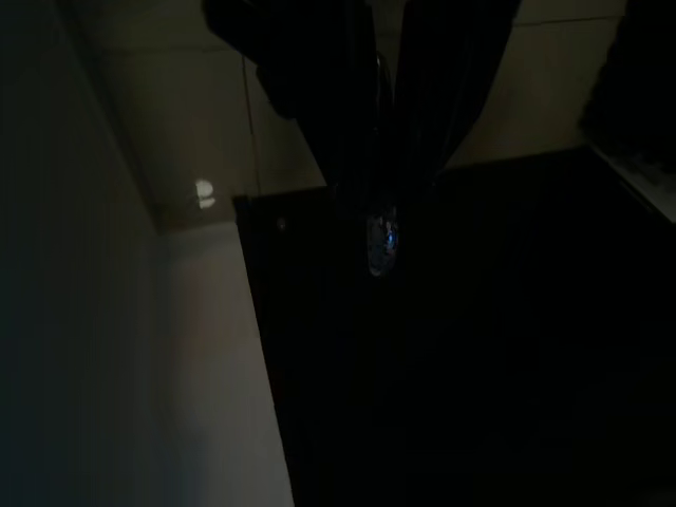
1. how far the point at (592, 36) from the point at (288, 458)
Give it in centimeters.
104 cm.
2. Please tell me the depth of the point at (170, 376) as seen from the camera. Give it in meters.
0.76 m.
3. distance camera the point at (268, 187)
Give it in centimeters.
98 cm.
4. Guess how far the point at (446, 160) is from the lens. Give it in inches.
3 in.
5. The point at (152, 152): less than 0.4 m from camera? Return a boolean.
False
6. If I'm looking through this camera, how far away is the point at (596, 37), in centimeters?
89 cm.
